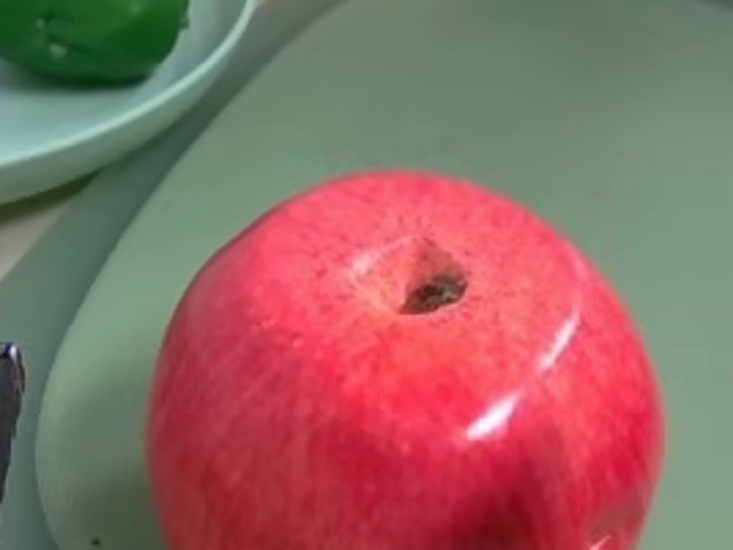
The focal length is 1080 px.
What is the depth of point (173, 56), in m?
0.30
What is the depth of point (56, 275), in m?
0.24
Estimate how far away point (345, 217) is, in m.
0.15
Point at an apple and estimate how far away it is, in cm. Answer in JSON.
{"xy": [403, 430], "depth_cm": 13.3}
